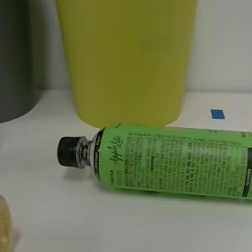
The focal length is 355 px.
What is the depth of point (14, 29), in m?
0.46
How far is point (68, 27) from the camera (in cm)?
42.8
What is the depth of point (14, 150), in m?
0.42
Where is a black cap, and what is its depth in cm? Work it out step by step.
Location: (69, 152)
Edges: (70, 138), (70, 167)
Apparent size = 167 - 138 = 29 px
Actual size ~ 2.8 cm
Distance from the camera = focal length * actual size / apparent size = 355 * 2.8 / 29 = 34.3 cm
